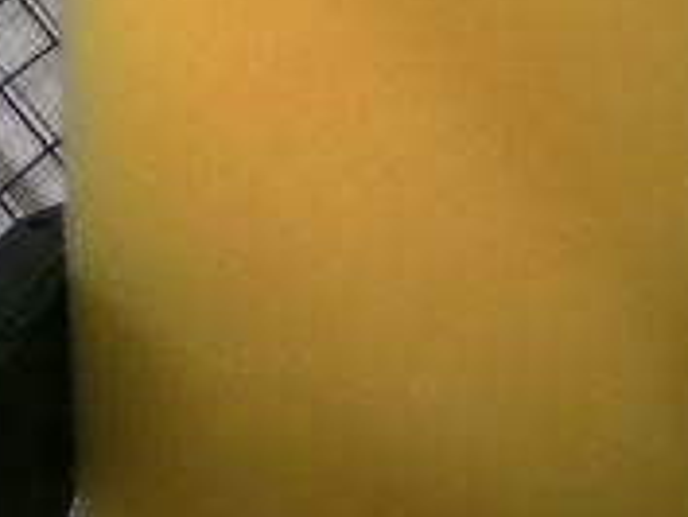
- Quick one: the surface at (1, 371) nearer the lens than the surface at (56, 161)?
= yes
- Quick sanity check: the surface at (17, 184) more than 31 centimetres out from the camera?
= no
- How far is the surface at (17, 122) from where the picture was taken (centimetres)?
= 15.0
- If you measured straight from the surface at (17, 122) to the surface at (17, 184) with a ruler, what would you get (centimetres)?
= 1.1
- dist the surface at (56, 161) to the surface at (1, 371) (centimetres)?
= 9.0
